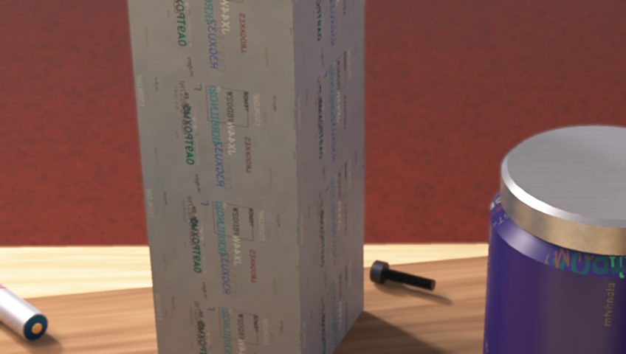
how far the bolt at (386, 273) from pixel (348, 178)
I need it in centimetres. around 8.4 centimetres
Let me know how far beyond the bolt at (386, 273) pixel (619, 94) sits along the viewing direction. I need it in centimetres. around 228.2 centimetres
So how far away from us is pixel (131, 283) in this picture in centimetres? around 66.4 centimetres
